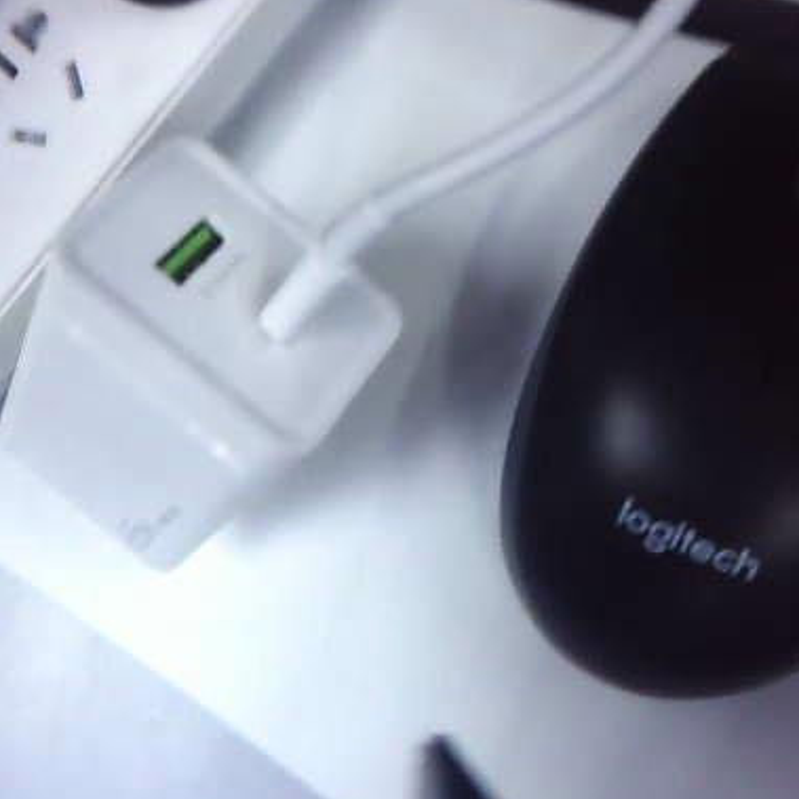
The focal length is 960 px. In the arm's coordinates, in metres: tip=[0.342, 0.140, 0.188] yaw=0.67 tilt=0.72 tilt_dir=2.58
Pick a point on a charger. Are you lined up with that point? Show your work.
Charger: at (157, 405)
Where the gripper would land if lowered vertically: (383, 626)
Gap right in the image ≈ -0.016 m
Gap up in the image ≈ 0.037 m
Image right, in the arm's axes = (cos(yaw), sin(yaw)) = (cos(0.67), sin(0.67)) = (0.784, 0.621)
Image up, in the arm's axes = (-sin(yaw), cos(yaw)) = (-0.621, 0.784)
Move = gap right * image right + gap up * image up = -0.016 * (0.784, 0.621) + 0.037 * (-0.621, 0.784) = (-0.036, 0.019) m
Target = tip + move = (0.342, 0.140) + (-0.036, 0.019) = (0.306, 0.159) m
Length of the move = sqrt((-0.036)^2 + 0.019^2) = 0.041 m
Lined up (within 0.02 m)? 0.041 >= 0.02, so no
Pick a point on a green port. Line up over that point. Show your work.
Green port: at (199, 241)
Where the gripper would land if lowered vertically: (383, 626)
Gap right in the image ≈ -0.013 m
Gap up in the image ≈ 0.061 m
Image right, in the arm's axes = (cos(yaw), sin(yaw)) = (cos(0.67), sin(0.67)) = (0.784, 0.621)
Image up, in the arm's axes = (-sin(yaw), cos(yaw)) = (-0.621, 0.784)
Move = gap right * image right + gap up * image up = -0.013 * (0.784, 0.621) + 0.061 * (-0.621, 0.784) = (-0.048, 0.040) m
Target = tip + move = (0.342, 0.140) + (-0.048, 0.040) = (0.294, 0.180) m
Length of the move = sqrt((-0.048)^2 + 0.040^2) = 0.062 m
Lined up to begin with (within 0.02 m)? 0.062 >= 0.02, so no
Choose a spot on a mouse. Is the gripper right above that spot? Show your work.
Mouse: at (724, 479)
Where the gripper would land if lowered vertically: (383, 626)
Gap right in the image ≈ 0.057 m
Gap up in the image ≈ 0.029 m
Image right, in the arm's axes = (cos(yaw), sin(yaw)) = (cos(0.67), sin(0.67)) = (0.784, 0.621)
Image up, in the arm's axes = (-sin(yaw), cos(yaw)) = (-0.621, 0.784)
Move = gap right * image right + gap up * image up = 0.057 * (0.784, 0.621) + 0.029 * (-0.621, 0.784) = (0.027, 0.058) m
Target = tip + move = (0.342, 0.140) + (0.027, 0.058) = (0.369, 0.198) m
Length of the move = sqrt(0.027^2 + 0.058^2) = 0.064 m
Lined up (within 0.02 m)? 0.064 >= 0.02, so no
